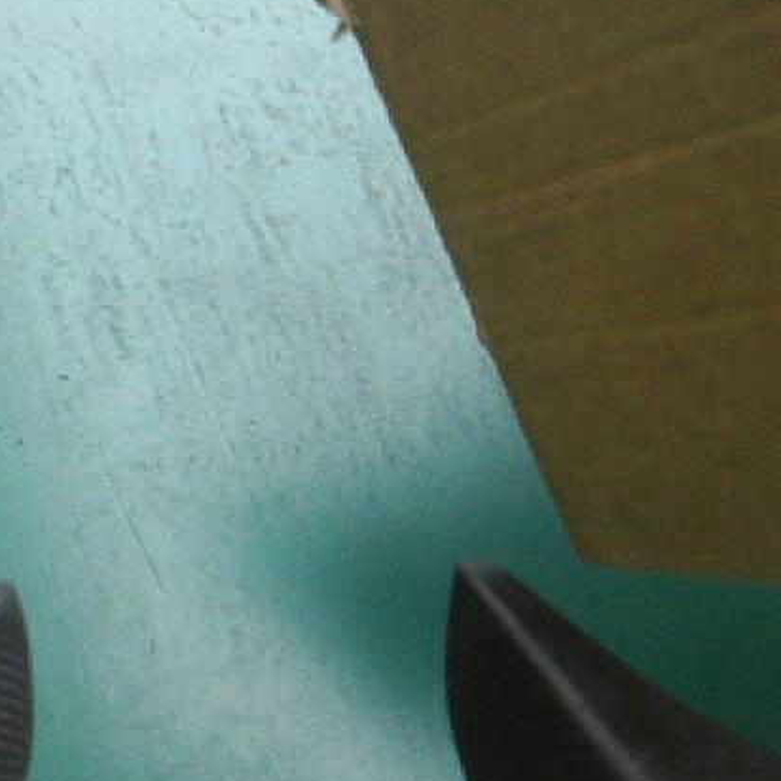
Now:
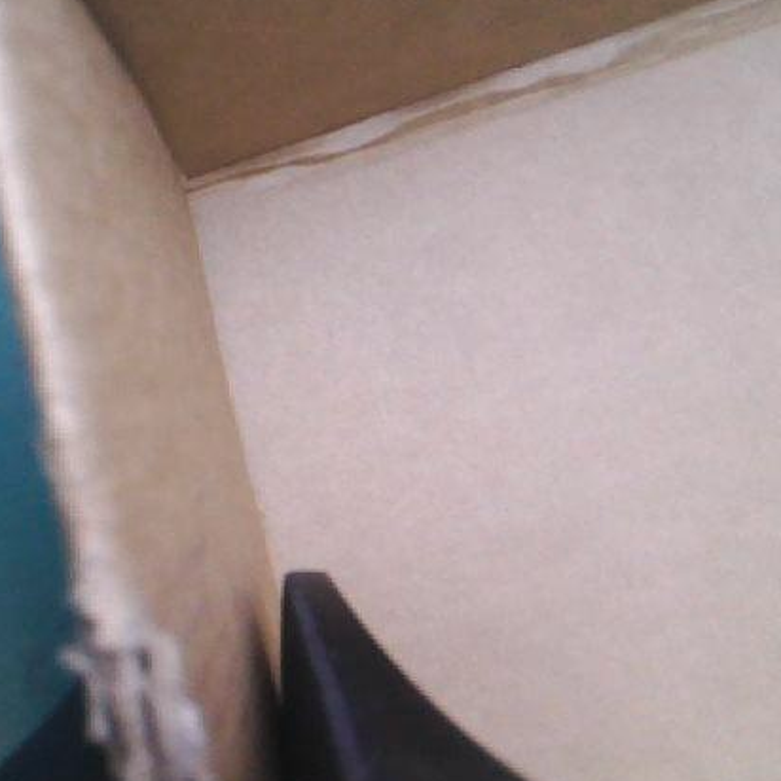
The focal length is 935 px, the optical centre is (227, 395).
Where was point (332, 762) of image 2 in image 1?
on the gripper
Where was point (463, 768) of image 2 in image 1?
on the gripper
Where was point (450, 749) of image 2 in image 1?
on the gripper
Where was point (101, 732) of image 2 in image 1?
on the gripper
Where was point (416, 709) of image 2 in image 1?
on the gripper
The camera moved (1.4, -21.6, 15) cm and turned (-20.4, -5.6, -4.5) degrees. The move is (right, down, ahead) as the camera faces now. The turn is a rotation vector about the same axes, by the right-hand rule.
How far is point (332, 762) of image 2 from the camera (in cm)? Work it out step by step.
In image 1: it moves with the camera, so can't triangulate
Depth ≈ 7.7 cm
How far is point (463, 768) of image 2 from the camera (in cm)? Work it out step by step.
In image 1: it moves with the camera, so can't triangulate
Depth ≈ 7.3 cm
